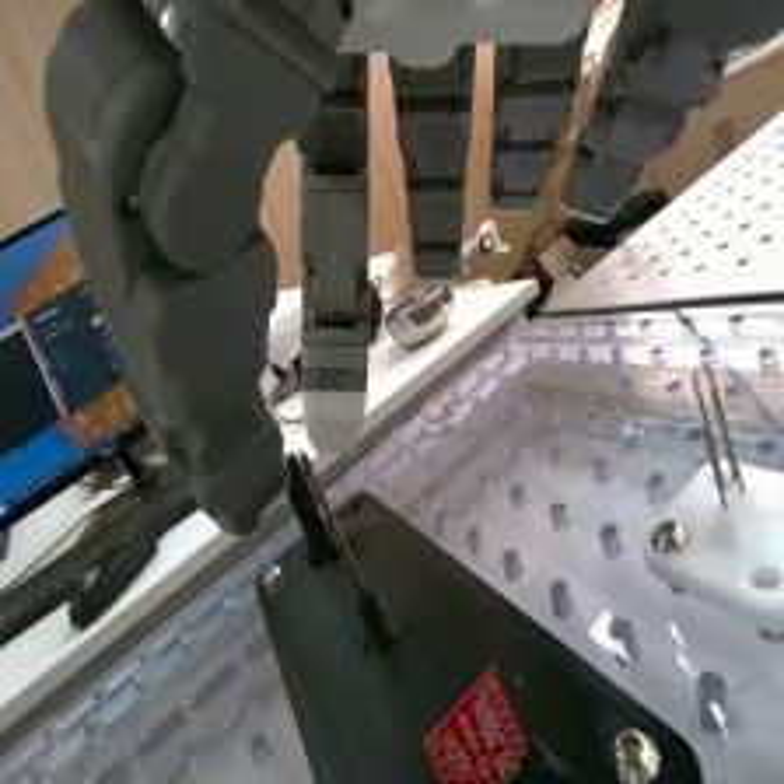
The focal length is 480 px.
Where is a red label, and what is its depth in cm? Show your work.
Location: (481, 740)
Endpoints: (433, 756), (513, 720)
Apparent size = √((513 - 433)² + (756 - 720)²) = 88 px
Actual size ≈ 1.8 cm
Distance = focal length · actual size / apparent size = 480 · 1.8 / 88 = 9.8 cm
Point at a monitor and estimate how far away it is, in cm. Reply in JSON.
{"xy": [68, 411], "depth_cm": 81.2}
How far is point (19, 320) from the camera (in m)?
0.80
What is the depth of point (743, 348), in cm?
20.4
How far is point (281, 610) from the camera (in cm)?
20.8
